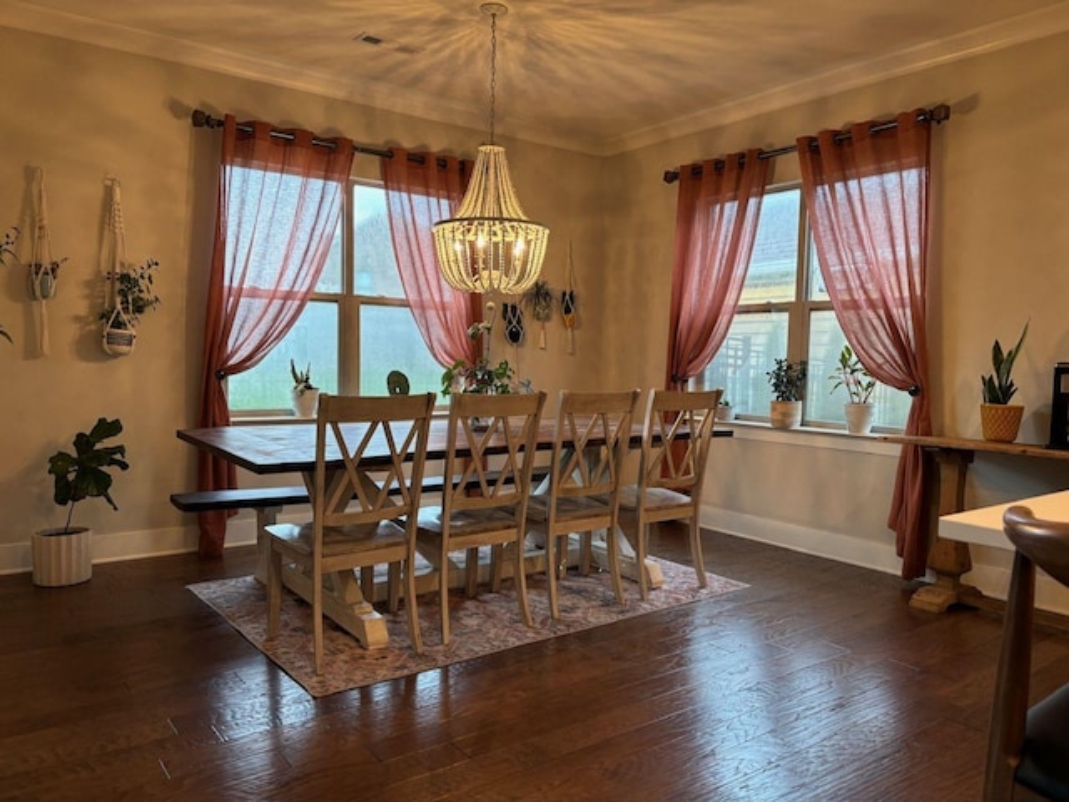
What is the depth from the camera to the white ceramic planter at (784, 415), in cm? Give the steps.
Edge pixels: (769, 414), (801, 414)
Real size across the view ~ 19.4 cm
Size in pixels = 801 - 769 = 32 px
Focal length ~ 770 px
Distance = focal length * real size / size in pixels = 770 * 19.4 / 32 = 466.8 cm
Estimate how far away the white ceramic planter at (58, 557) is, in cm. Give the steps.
Edge pixels: (31, 557), (92, 557)
Real size across the view ~ 28.9 cm
Size in pixels = 92 - 31 = 61 px
Distance = focal length * real size / size in pixels = 770 * 28.9 / 61 = 364.8 cm
